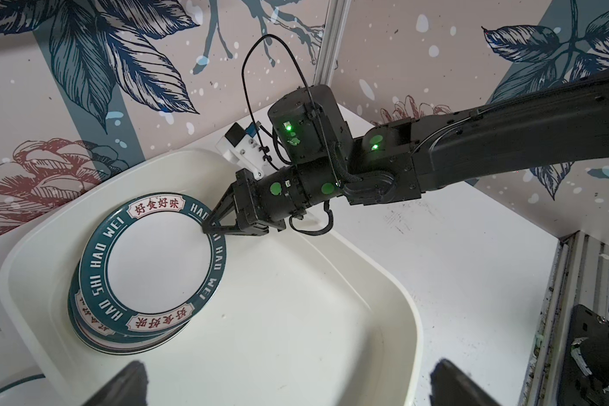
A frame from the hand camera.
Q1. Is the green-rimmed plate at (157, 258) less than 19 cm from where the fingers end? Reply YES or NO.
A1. NO.

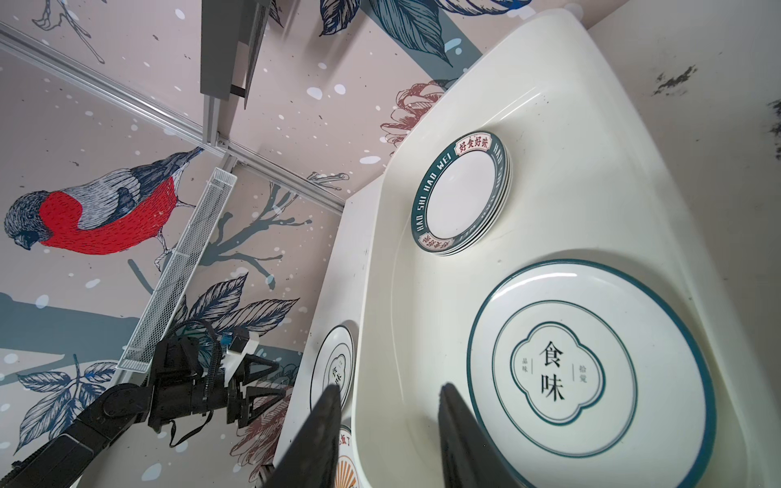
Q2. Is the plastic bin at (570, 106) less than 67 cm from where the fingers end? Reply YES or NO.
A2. YES.

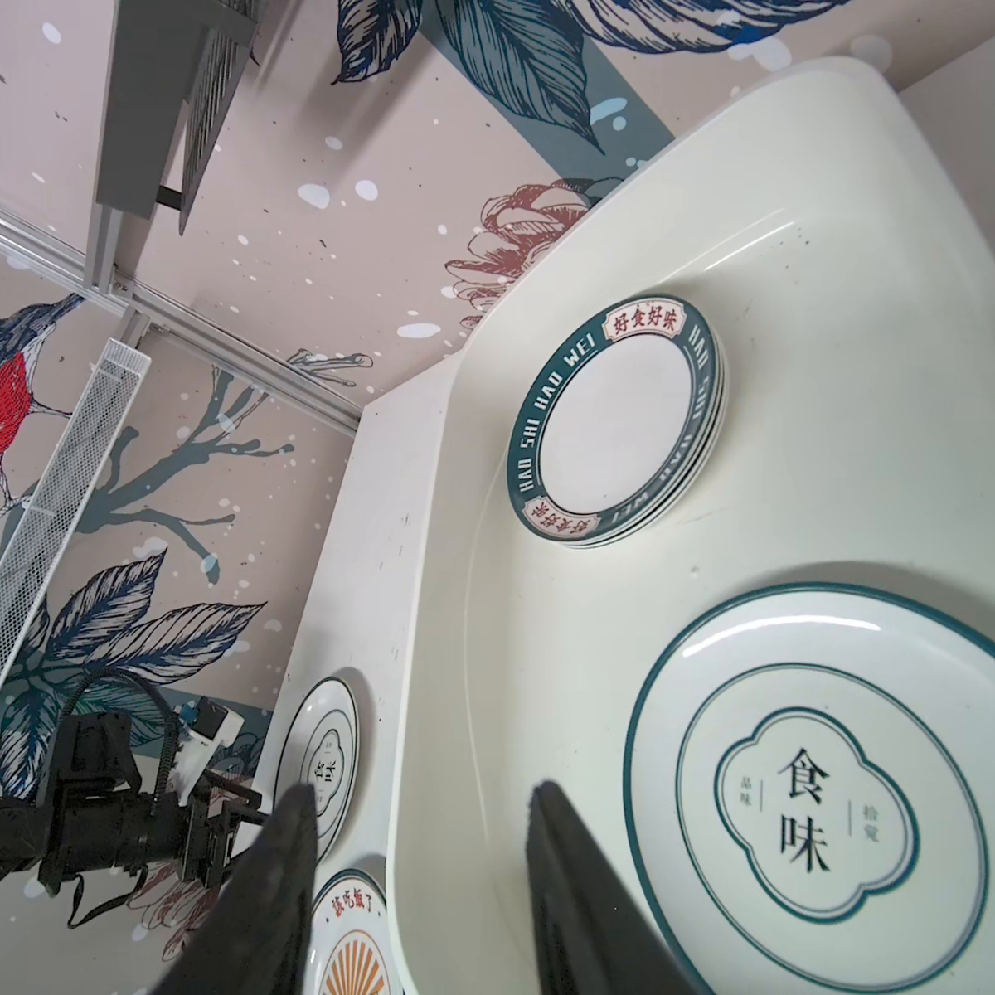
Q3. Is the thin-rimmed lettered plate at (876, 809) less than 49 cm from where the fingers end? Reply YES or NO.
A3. YES.

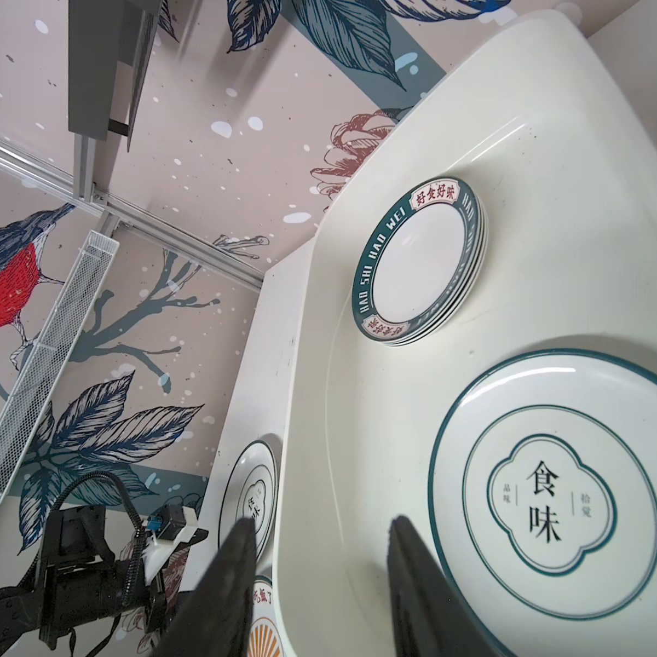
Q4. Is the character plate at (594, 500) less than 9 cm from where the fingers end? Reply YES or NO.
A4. NO.

